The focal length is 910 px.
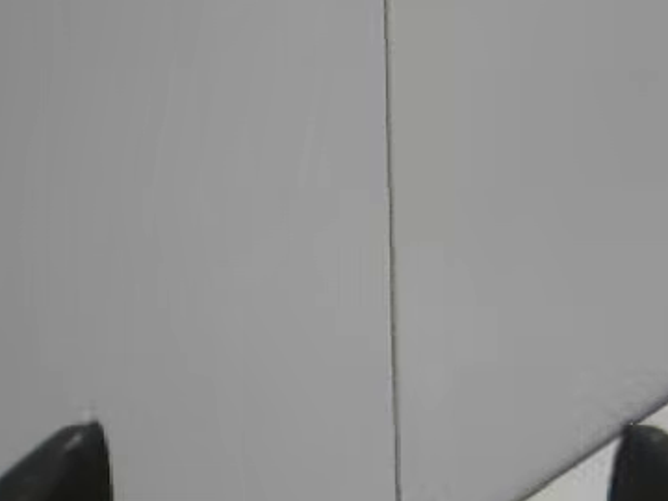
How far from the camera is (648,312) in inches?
25.44

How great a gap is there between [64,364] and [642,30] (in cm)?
41.6

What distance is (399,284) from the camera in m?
0.46

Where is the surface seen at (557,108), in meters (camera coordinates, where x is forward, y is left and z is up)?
(0.526, -0.129, 0.082)

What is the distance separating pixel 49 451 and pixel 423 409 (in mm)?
398

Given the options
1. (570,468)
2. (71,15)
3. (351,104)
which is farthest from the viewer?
(570,468)

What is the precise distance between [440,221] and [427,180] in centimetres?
2.5

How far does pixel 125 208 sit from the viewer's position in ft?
1.12

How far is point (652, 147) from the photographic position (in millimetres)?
609

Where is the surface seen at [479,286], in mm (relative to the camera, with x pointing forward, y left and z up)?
(507, -81, -20)

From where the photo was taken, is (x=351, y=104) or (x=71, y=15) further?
(x=351, y=104)

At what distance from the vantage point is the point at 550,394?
1.889 feet

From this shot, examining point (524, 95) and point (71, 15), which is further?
point (524, 95)

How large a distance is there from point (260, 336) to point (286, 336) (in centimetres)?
1.5

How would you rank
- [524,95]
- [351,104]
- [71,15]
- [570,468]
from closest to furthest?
[71,15] < [351,104] < [524,95] < [570,468]

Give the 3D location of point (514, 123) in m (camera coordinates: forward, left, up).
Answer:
(0.501, -0.100, 0.070)

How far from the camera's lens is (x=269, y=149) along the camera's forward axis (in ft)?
1.26

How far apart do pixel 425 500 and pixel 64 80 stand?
0.31 meters

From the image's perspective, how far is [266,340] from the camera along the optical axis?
0.41 meters

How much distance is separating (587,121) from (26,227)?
13.95 inches

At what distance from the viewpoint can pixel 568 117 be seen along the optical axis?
0.54m

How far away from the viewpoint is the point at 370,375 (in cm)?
45.8
